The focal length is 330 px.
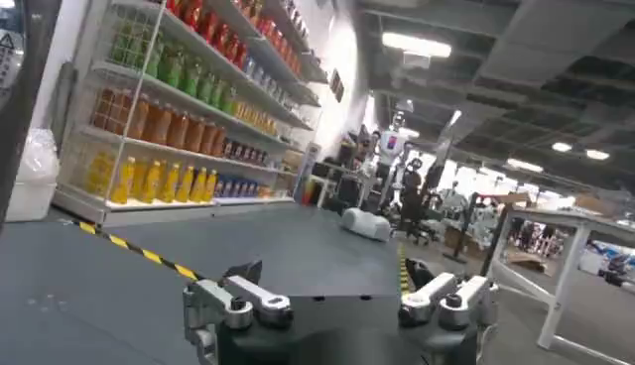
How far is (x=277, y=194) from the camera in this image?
4491 millimetres

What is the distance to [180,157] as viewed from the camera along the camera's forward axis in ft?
6.618

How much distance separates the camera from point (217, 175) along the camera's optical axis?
2.651 metres

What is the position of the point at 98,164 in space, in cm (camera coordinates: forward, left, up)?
(158.6, 108.4, 12.1)

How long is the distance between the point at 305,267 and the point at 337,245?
111.4cm

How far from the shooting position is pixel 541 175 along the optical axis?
729.2 cm

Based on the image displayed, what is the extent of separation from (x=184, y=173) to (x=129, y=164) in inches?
17.95

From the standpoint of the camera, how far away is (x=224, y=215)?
280.3 cm

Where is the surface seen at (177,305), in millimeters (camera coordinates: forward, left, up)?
(1073, 474, -384)

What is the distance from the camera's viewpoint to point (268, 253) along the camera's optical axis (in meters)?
2.075

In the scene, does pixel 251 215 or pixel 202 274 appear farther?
pixel 251 215

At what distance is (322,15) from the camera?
14.840 feet

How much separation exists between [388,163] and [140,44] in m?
3.140

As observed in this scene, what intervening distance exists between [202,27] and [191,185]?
39.21 inches

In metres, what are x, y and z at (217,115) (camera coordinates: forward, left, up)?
(2.230, 0.704, 0.498)

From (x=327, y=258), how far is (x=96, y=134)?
1633mm

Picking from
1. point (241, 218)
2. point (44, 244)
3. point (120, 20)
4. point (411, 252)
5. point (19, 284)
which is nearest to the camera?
point (19, 284)

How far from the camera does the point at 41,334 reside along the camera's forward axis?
747mm

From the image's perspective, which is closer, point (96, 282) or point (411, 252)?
point (96, 282)

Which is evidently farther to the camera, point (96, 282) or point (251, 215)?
point (251, 215)

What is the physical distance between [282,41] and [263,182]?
1674 mm

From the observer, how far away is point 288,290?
1.546 meters

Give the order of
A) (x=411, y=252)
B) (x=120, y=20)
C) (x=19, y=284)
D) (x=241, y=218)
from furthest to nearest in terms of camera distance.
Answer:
(x=411, y=252) → (x=241, y=218) → (x=120, y=20) → (x=19, y=284)
